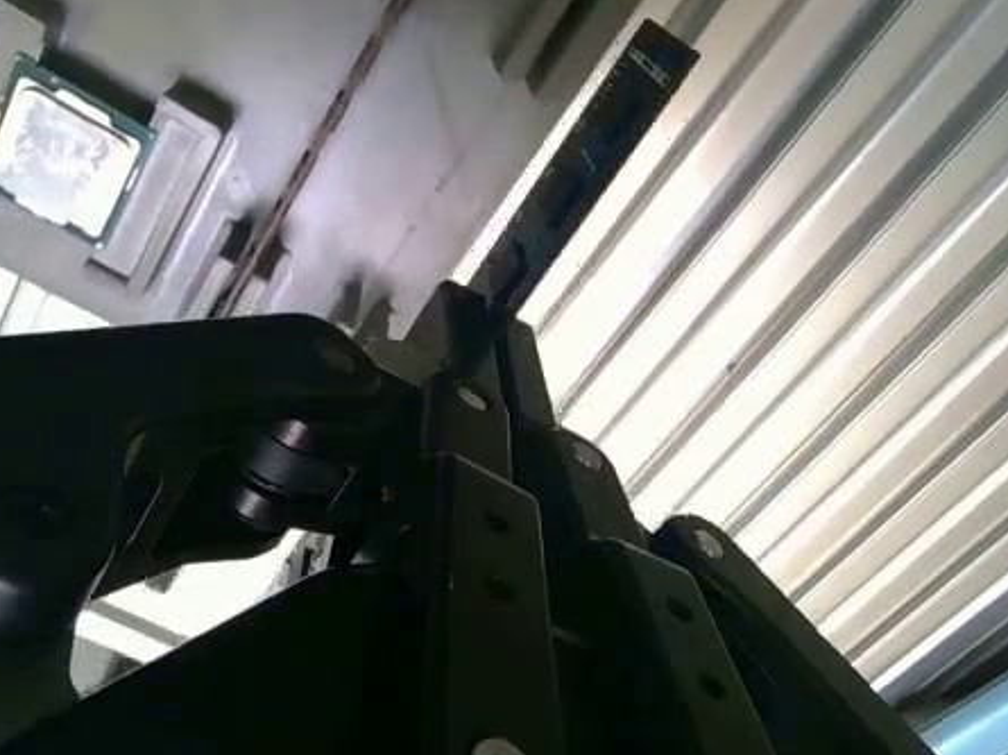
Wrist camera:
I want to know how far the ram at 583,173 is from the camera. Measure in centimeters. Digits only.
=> 13.7
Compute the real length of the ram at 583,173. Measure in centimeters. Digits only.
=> 4.9
